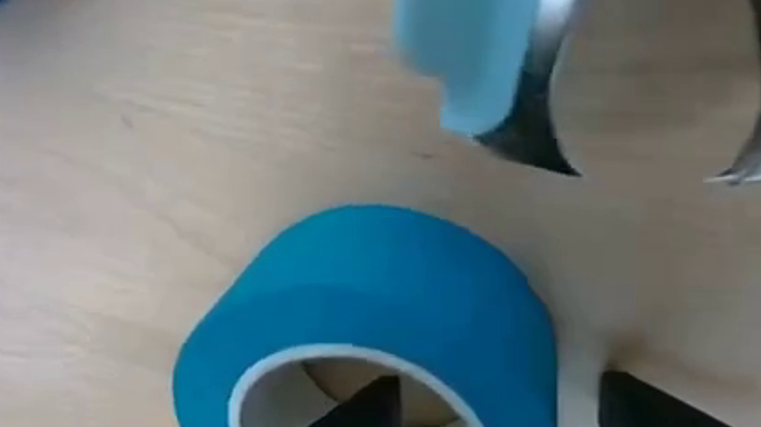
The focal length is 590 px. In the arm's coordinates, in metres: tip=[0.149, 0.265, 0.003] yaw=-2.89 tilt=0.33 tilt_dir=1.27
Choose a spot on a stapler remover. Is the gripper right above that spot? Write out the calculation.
Stapler remover: pixel (468, 46)
Where the gripper would land: (499, 396)
Offset right in the image ≈ -0.006 m
Offset up in the image ≈ 0.065 m
Image right, in the arm's axes = (cos(yaw), sin(yaw)) = (cos(-2.89), sin(-2.89)) = (-0.969, -0.249)
Image up, in the arm's axes = (-sin(yaw), cos(yaw)) = (0.249, -0.969)
Move = offset right × image right + offset up × image up = -0.006 × (-0.969, -0.249) + 0.065 × (0.249, -0.969) = (0.022, -0.061) m
Target = tip + move = (0.149, 0.265) + (0.022, -0.061) = (0.171, 0.204) m
Length of the move = √(0.022² + (-0.061)²) = 0.065 m
Lined up (within 0.02 m)? 0.065 ≥ 0.02, so no
